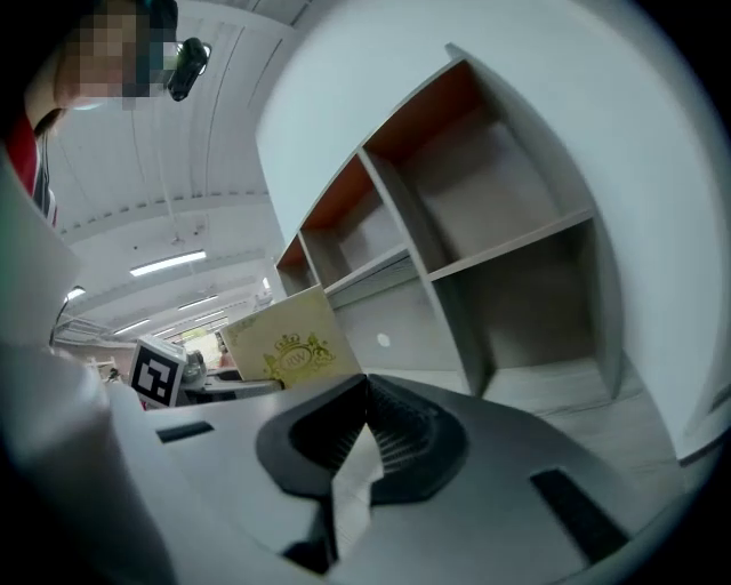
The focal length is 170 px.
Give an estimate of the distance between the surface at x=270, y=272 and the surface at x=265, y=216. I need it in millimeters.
roughly 1667 millimeters
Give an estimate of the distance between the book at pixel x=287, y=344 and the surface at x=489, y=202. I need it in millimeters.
roughly 402 millimeters
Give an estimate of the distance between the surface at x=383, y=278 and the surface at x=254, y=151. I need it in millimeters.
roughly 1961 millimeters
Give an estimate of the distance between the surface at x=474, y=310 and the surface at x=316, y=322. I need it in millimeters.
roughly 320 millimeters
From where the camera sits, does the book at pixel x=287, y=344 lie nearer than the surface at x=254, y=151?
Yes
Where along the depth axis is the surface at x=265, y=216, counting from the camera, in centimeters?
That's 238.8 centimeters.
